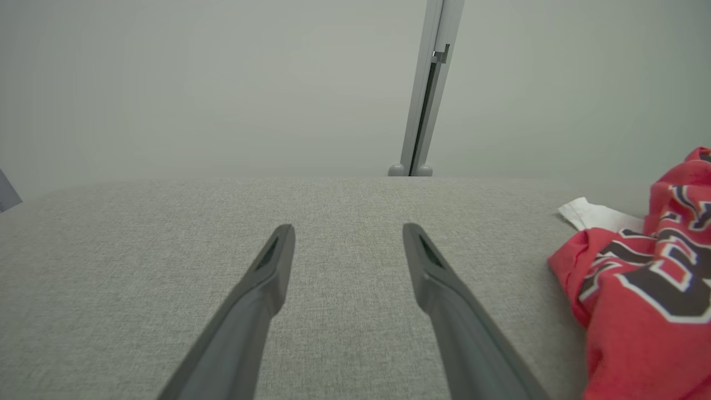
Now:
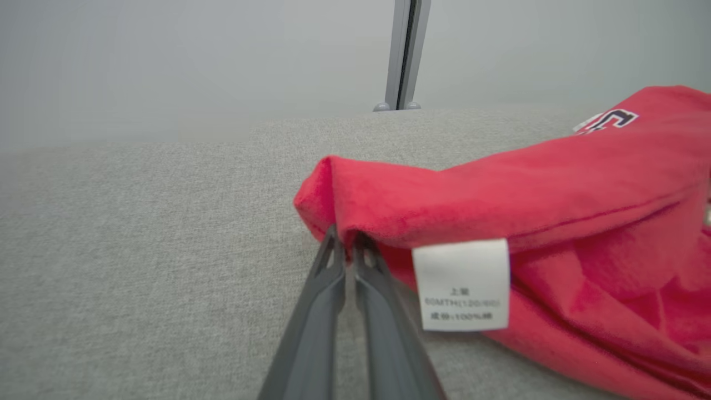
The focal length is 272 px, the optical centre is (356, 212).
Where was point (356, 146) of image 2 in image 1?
[372, 209]
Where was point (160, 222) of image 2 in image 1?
[214, 259]
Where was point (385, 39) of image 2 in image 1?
[403, 111]
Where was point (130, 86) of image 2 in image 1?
[181, 133]
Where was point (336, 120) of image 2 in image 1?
[357, 183]
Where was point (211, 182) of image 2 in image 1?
[254, 230]
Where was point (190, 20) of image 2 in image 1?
[241, 85]
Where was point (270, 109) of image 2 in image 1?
[297, 161]
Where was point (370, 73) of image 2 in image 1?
[389, 137]
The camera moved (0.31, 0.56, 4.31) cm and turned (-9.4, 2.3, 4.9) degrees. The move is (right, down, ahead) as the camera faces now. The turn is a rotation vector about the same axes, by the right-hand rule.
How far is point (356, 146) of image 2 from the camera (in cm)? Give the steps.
In image 1: (372, 209)
Lens distortion: small
Without the rotation = (372, 209) rotated by (9.4, -2.3, -4.9) degrees = (359, 163)
Parallax in y = 163 - 146 = 17 px
Pixels from centre = 163 - 212 = -49 px
Depth = (focal length * move down - pixels from centre * move ahead) / parallax = (272 * 0.56 - (-49) * 4.31) / 17 = (152.32 - (-211.19)) / 17 = 363.51 / 17 = 21.4 cm
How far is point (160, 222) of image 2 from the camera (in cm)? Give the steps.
In image 1: (214, 259)
Lens distortion: small
Without the rotation = (214, 259) rotated by (9.4, -2.3, -4.9) degrees = (205, 227)
Parallax in x = 205 - 160 = 45 px
Pixels from centre = 205 - 356 = -151 px
Depth = (focal length * move right - pixels from centre * move ahead) / parallax = (272 * 0.31 - (-151) * 4.31) / 45 = (84.32 - (-650.81)) / 45 = 735.13 / 45 = 16.3 cm
